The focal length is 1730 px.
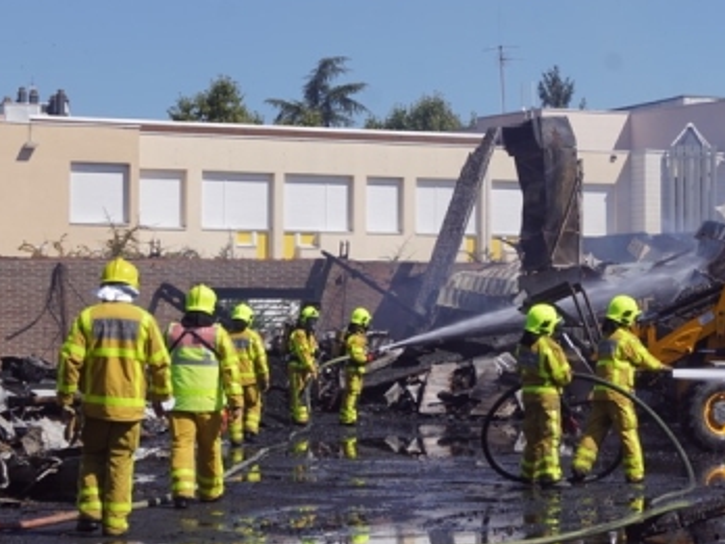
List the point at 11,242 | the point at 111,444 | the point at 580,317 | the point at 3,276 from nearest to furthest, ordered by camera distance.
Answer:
the point at 111,444
the point at 580,317
the point at 3,276
the point at 11,242

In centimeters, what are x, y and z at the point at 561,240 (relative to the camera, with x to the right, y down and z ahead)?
(291, -46, 2524)

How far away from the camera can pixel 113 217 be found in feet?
164

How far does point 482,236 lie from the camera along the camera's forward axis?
52.0m

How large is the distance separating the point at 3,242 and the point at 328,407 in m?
22.6

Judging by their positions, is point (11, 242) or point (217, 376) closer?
point (217, 376)

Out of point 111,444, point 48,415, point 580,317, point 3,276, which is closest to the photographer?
point 111,444

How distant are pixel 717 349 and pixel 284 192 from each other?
32.5 meters

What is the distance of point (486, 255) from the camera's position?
156 feet

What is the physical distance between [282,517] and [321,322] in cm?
2671

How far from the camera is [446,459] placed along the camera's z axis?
19499 millimetres

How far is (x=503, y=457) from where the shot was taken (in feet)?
63.4

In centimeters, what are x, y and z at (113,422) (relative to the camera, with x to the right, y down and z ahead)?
(-169, 101, 1183)

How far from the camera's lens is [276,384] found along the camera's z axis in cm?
3015

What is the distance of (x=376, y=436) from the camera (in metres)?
23.3

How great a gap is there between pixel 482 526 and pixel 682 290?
58.7ft

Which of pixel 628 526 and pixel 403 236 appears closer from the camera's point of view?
pixel 628 526

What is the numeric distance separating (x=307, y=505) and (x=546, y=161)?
40.3ft

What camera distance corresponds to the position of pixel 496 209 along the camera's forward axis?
174ft

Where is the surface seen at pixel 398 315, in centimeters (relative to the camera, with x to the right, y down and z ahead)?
(83, 100, 3963)

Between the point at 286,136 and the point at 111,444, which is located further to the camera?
the point at 286,136

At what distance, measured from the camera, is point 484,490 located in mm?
15650

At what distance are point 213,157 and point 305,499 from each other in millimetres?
36676
